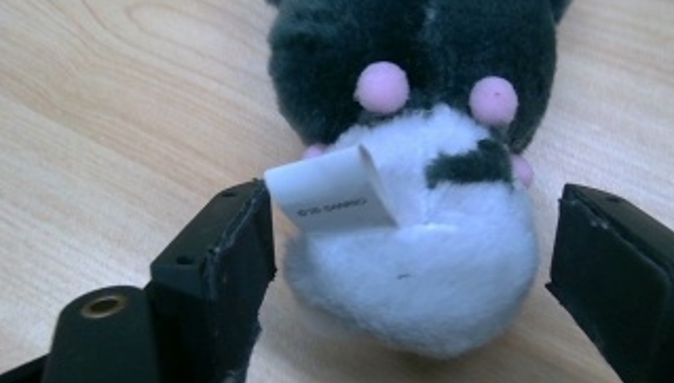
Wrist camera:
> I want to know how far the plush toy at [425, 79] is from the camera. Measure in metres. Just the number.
0.101
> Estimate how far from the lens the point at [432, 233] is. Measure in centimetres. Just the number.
7.9
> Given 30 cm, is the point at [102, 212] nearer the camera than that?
Yep
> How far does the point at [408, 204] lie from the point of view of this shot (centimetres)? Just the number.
8.0
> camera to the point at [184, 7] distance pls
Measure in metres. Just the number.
0.165
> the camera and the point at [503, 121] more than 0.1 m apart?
Nope
